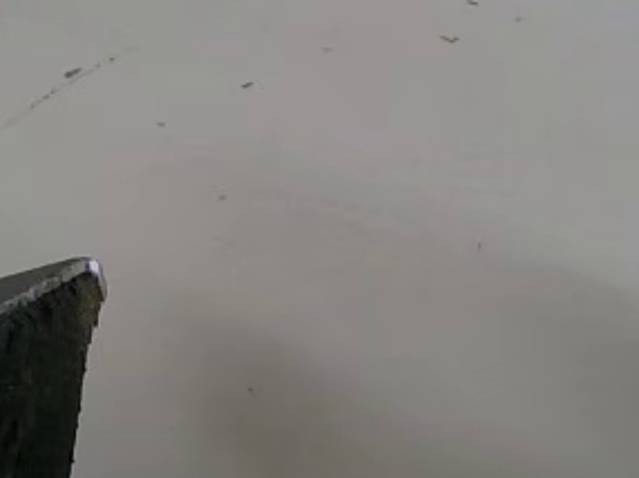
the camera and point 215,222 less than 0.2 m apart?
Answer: Yes.
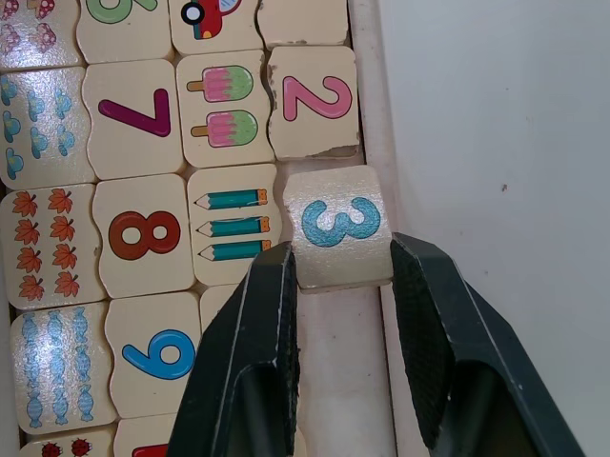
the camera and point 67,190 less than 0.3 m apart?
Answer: Yes.
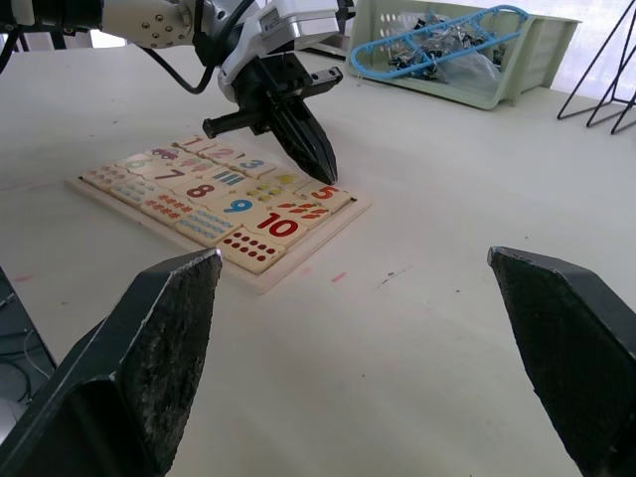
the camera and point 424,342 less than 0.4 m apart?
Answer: Yes.
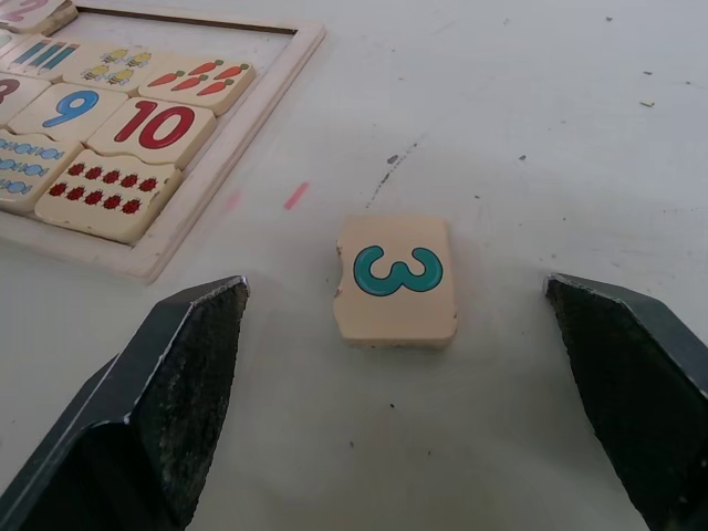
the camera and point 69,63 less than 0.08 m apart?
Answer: No.
